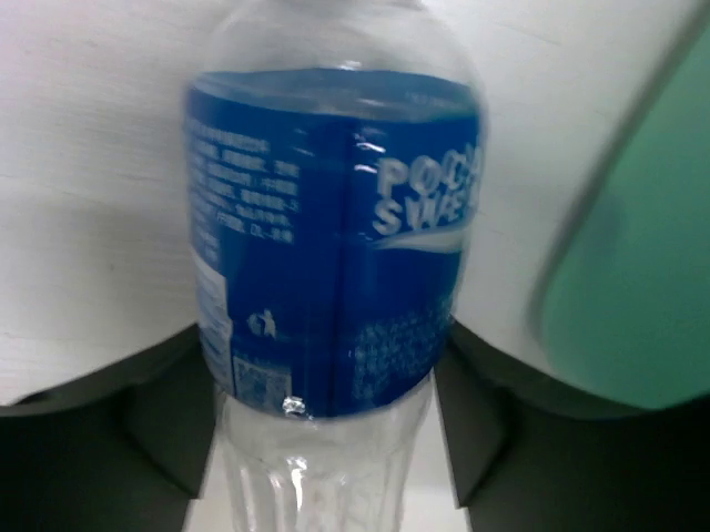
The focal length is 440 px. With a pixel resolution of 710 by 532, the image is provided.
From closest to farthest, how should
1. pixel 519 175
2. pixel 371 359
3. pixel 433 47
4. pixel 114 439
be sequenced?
pixel 114 439
pixel 371 359
pixel 433 47
pixel 519 175

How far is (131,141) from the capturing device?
0.378 ft

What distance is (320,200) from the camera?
7.5 cm

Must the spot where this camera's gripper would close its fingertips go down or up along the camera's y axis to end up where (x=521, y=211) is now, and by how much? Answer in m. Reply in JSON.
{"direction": "up", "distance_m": 0.037}

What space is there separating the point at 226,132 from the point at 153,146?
0.176 ft

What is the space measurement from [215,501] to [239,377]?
0.15m

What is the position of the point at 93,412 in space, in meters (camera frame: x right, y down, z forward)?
(-0.039, 0.022, 0.066)

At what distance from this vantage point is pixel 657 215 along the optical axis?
0.13 metres

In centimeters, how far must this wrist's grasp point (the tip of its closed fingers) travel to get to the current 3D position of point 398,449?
9.3

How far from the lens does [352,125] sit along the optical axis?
7.1 cm

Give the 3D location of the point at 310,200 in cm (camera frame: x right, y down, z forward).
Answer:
(-0.6, -1.2, 7.5)

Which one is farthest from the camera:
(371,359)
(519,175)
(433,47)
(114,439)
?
(519,175)

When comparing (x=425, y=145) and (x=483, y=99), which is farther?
(x=483, y=99)

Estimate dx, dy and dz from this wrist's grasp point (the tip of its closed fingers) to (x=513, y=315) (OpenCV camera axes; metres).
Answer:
(0.073, 0.002, 0.027)

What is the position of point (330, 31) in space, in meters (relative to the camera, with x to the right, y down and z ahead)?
(-0.004, -0.060, 0.108)

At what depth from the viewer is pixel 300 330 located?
0.09m

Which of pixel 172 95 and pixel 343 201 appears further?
pixel 172 95

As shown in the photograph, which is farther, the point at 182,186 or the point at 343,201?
the point at 182,186

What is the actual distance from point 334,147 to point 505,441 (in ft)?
0.19

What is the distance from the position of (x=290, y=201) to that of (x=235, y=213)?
0.01m

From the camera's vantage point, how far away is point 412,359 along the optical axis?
0.325ft

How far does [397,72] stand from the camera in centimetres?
10.4

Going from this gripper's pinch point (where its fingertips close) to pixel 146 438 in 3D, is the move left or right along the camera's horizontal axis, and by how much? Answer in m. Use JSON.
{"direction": "left", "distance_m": 0.033}

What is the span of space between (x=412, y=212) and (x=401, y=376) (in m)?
0.04

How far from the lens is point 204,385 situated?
0.375ft

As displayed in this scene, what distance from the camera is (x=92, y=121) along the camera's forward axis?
11.1 centimetres

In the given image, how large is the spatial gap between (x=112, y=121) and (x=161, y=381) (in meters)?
0.07
